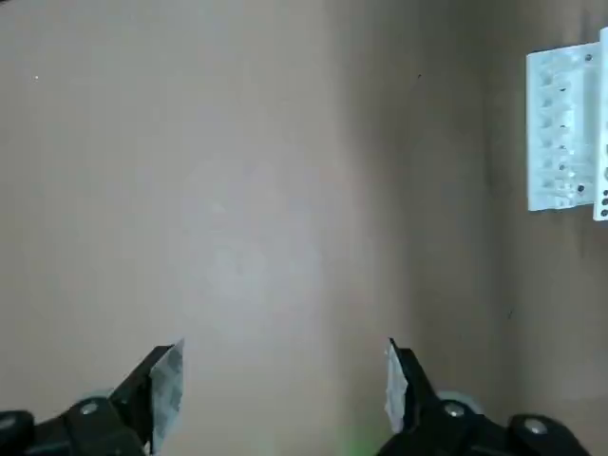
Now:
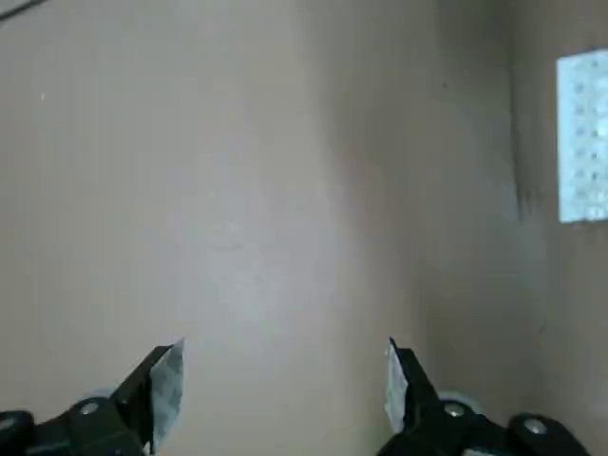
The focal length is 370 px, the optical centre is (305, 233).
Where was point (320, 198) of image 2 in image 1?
[299, 181]
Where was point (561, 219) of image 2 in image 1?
[530, 209]
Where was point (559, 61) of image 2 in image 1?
[528, 56]
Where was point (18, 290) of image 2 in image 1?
[11, 262]
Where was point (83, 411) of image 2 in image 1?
on the gripper
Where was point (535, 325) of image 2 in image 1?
[503, 310]
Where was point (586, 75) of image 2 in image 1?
[553, 69]
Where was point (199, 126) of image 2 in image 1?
[185, 110]
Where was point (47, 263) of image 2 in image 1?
[39, 237]
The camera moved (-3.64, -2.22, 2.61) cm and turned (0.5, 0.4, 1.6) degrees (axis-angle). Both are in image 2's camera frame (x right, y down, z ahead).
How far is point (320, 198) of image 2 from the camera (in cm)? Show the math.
In image 1: (299, 181)
Lens distortion: small
Corrected for the turn = (299, 181) rotated by (-0.5, -0.4, -1.6) degrees = (295, 185)
Disparity in x = 295 - 320 = -25 px
Pixels from centre = 295 - 305 = -10 px
Depth = (focal length * move right - pixels from centre * move ahead) / disparity = (370 * (-3.64) - (-10) * 2.61) / (-25) = (-1346.8 - (-26.1)) / (-25) = -1320.7 / (-25) = 52.8 cm
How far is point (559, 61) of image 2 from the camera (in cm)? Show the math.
In image 1: (528, 56)
Lens distortion: small
Corrected for the turn = (528, 56) rotated by (-0.5, -0.4, -1.6) degrees = (519, 55)
Disparity in x = 519 - 559 = -40 px
Pixels from centre = 519 - 305 = 214 px
Depth = (focal length * move right - pixels from centre * move ahead) / disparity = (370 * (-3.64) - 214 * 2.61) / (-40) = (-1346.8 - 558.54) / (-40) = -1905.34 / (-40) = 47.6 cm
